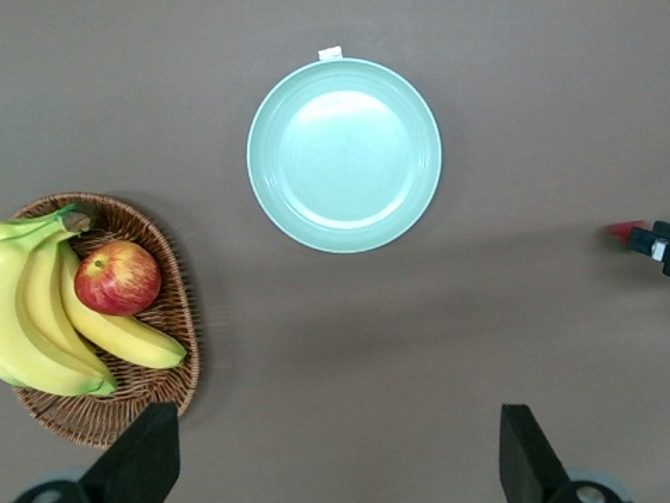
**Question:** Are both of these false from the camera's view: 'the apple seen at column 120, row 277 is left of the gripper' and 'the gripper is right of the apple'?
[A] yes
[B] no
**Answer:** [B]

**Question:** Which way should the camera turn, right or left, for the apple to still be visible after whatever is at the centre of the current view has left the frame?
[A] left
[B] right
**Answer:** [A]

